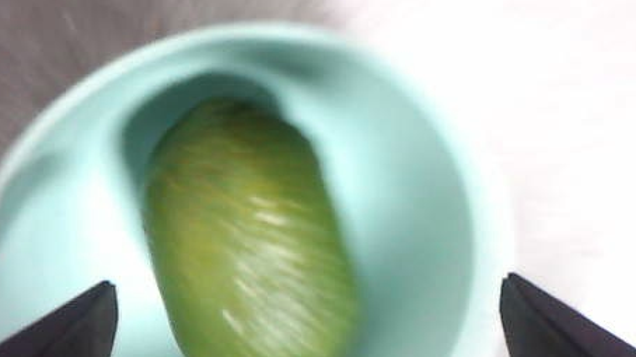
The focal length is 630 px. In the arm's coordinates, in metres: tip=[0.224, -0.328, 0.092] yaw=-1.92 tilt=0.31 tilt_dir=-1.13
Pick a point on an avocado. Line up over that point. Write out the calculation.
Avocado: at (250, 256)
Going straight down, the gripper lands at: (289, 252)
Error right in the picture ≈ -0.009 m
Error up in the picture ≈ 0.000 m
Picture right, in the arm's axes = (cos(yaw), sin(yaw)) = (cos(-1.92), sin(-1.92)) = (-0.342, -0.940)
Picture up, in the arm's axes = (-sin(yaw), cos(yaw)) = (0.940, -0.342)
Move = error right * picture right + error up * picture up = -0.009 * (-0.342, -0.940) + 0.000 * (0.940, -0.342) = (0.003, 0.008) m
Goal = tip + move = (0.224, -0.328) + (0.003, 0.008) = (0.227, -0.320) m
Distance to move = sqrt(0.003^2 + 0.008^2) = 0.009 m
Lined up before moving (within 0.02 m)? 0.009 < 0.02, so yes
